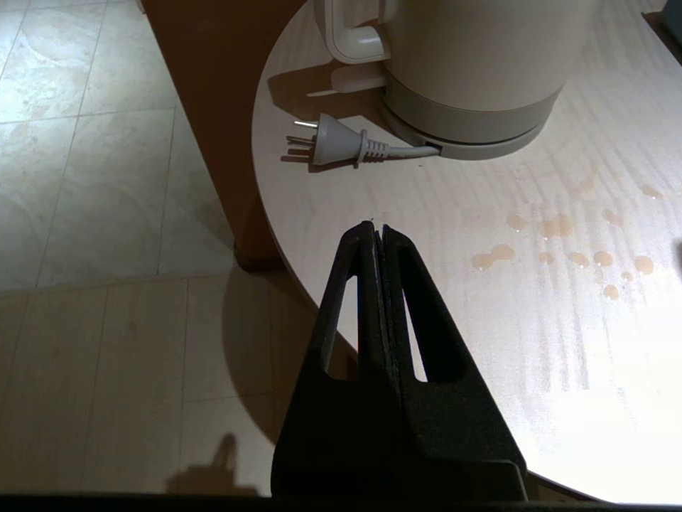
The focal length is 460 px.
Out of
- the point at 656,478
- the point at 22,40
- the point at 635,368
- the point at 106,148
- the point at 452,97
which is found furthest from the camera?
the point at 22,40

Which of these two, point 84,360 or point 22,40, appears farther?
point 22,40

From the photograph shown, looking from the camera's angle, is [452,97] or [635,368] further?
[452,97]

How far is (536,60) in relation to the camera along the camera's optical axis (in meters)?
0.284

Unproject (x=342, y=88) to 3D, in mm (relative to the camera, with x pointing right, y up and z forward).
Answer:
(1, 124, 345)

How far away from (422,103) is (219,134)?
1.753 ft

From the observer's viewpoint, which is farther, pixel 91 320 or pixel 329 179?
pixel 91 320

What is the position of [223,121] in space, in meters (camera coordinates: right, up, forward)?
(-0.190, 0.220, 0.757)

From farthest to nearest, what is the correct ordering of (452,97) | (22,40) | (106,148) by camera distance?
(22,40) > (106,148) > (452,97)

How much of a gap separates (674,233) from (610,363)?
0.114 meters

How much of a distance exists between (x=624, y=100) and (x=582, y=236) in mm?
148

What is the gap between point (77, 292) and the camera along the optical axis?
3.623 ft

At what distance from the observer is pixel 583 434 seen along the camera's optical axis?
0.847 feet

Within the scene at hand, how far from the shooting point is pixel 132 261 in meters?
1.143

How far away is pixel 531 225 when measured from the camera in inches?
12.82

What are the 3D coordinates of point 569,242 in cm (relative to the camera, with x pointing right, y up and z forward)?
(15.7, 1.0, 31.9)

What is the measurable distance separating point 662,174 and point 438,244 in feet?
0.598

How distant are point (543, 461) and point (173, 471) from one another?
87.2 centimetres

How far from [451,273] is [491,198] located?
7.1 cm

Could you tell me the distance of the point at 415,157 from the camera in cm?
35.8

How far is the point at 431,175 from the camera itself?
34.9 cm

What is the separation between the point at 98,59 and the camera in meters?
1.482

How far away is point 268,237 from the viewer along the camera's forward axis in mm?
1050
